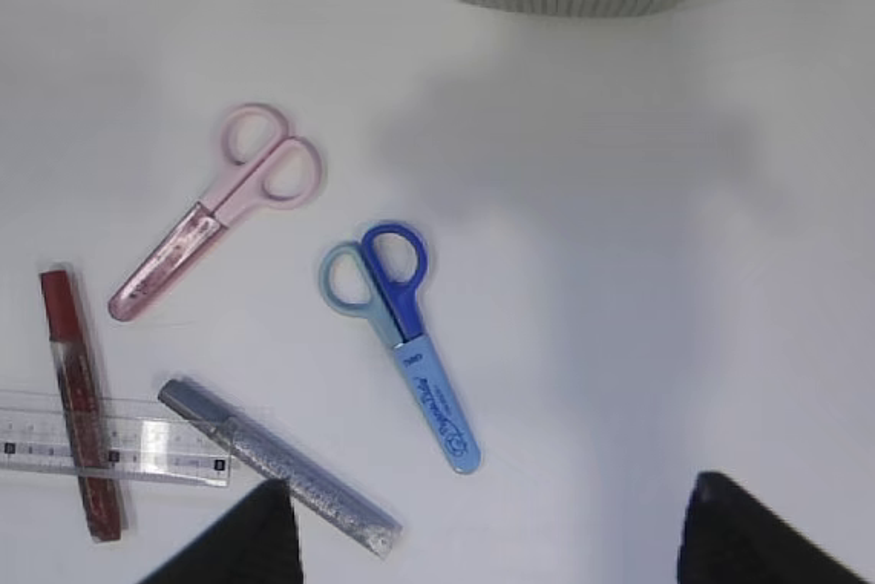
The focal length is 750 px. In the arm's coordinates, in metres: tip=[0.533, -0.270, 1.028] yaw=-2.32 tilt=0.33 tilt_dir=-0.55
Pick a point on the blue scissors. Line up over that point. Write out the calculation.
Blue scissors: at (389, 307)
Where the gripper would land: (511, 342)
Offset right in the image ≈ -0.056 m
Offset up in the image ≈ 0.018 m
Image right, in the arm's axes = (cos(yaw), sin(yaw)) = (cos(-2.32), sin(-2.32)) = (-0.681, -0.732)
Image up, in the arm's axes = (-sin(yaw), cos(yaw)) = (0.732, -0.681)
Move = offset right * image right + offset up * image up = -0.056 * (-0.681, -0.732) + 0.018 * (0.732, -0.681) = (0.051, 0.029) m
Goal = tip + move = (0.533, -0.270) + (0.051, 0.029) = (0.584, -0.241) m
Length of the move = sqrt(0.051^2 + 0.029^2) = 0.059 m
Lined up already (within 0.02 m)? 0.059 >= 0.02, so no
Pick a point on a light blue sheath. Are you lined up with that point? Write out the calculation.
Light blue sheath: at (417, 359)
Where the gripper would land: (511, 342)
Offset right in the image ≈ -0.043 m
Offset up in the image ≈ -0.007 m
Image right, in the arm's axes = (cos(yaw), sin(yaw)) = (cos(-2.32), sin(-2.32)) = (-0.681, -0.732)
Image up, in the arm's axes = (-sin(yaw), cos(yaw)) = (0.732, -0.681)
Move = offset right * image right + offset up * image up = -0.043 * (-0.681, -0.732) + (-0.007) * (0.732, -0.681) = (0.024, 0.036) m
Goal = tip + move = (0.533, -0.270) + (0.024, 0.036) = (0.557, -0.234) m
Length of the move = sqrt(0.024^2 + 0.036^2) = 0.043 m
Lined up (within 0.02 m)? 0.043 >= 0.02, so no
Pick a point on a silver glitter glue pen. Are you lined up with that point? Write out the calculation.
Silver glitter glue pen: at (226, 428)
Where the gripper would land: (511, 342)
Offset right in the image ≈ -0.133 m
Offset up in the image ≈ -0.039 m
Image right, in the arm's axes = (cos(yaw), sin(yaw)) = (cos(-2.32), sin(-2.32)) = (-0.681, -0.732)
Image up, in the arm's axes = (-sin(yaw), cos(yaw)) = (0.732, -0.681)
Move = offset right * image right + offset up * image up = -0.133 * (-0.681, -0.732) + (-0.039) * (0.732, -0.681) = (0.062, 0.124) m
Goal = tip + move = (0.533, -0.270) + (0.062, 0.124) = (0.595, -0.146) m
Length of the move = sqrt(0.062^2 + 0.124^2) = 0.139 m
Lined up (within 0.02 m)? 0.139 >= 0.02, so no
